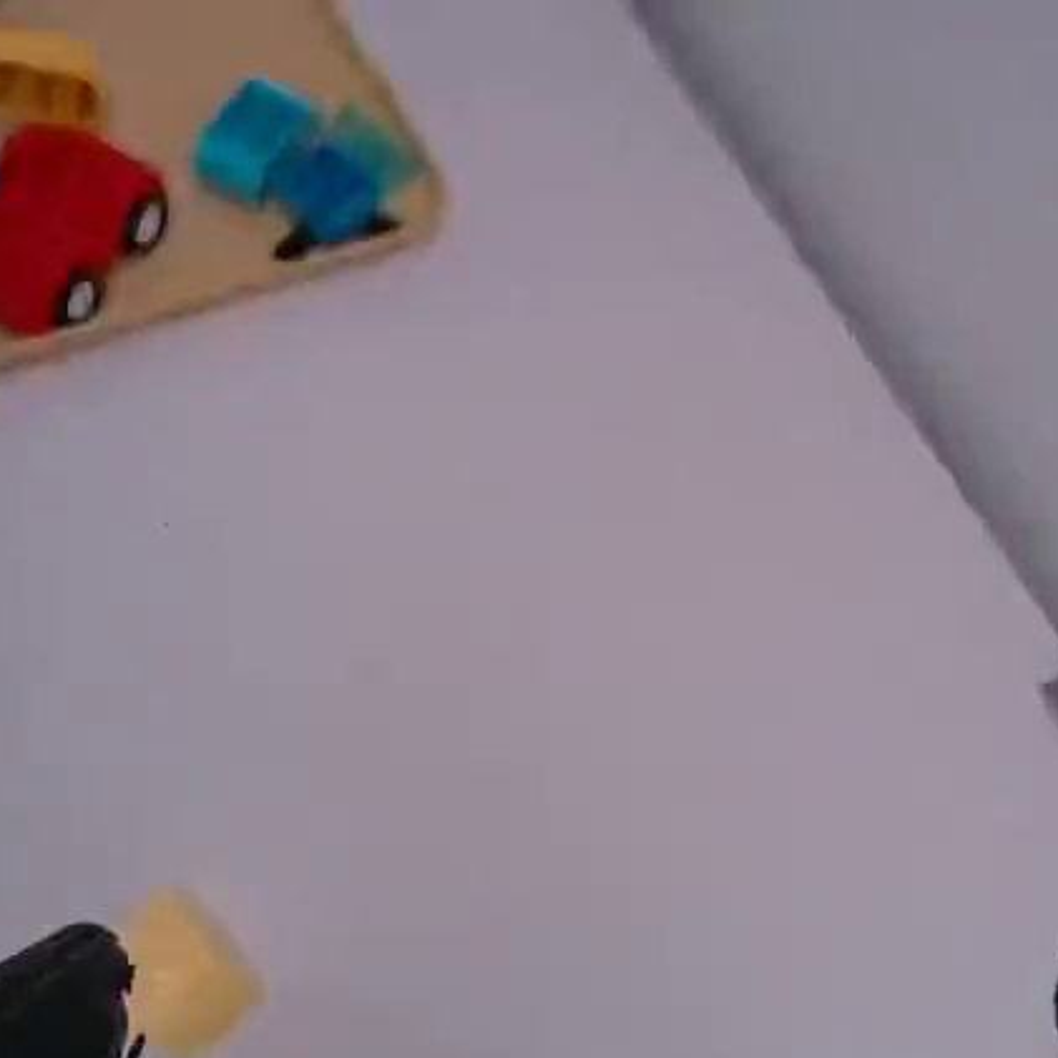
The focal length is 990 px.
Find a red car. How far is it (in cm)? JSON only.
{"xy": [23, 245], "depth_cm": 38.4}
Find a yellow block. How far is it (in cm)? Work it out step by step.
Location: (197, 986)
Edge pixels: (126, 920), (225, 1034)
Size in pixels = √((225 - 126)² + (1034 - 920)²) = 151 px
Physical size ≈ 5.1 cm
Distance from the camera = focal length × physical size / size in pixels = 990 × 5.1 / 151 = 33.4 cm
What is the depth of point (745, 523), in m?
0.454
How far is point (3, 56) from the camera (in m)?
0.408
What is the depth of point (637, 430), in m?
0.458
